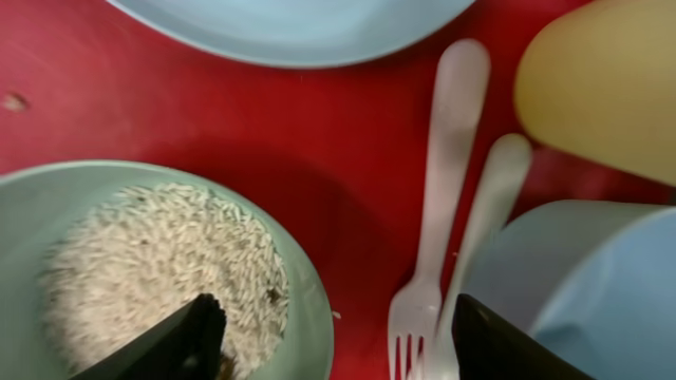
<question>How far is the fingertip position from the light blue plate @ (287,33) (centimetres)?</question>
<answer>about 9.4 cm</answer>
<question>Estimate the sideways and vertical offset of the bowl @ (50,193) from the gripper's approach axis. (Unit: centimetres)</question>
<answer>9.5 cm to the left / 2.2 cm up</answer>
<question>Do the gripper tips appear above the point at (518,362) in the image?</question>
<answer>yes</answer>
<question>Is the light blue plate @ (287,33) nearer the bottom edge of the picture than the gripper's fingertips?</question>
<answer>no</answer>
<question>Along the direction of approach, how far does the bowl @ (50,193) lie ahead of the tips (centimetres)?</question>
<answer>about 3.0 cm</answer>
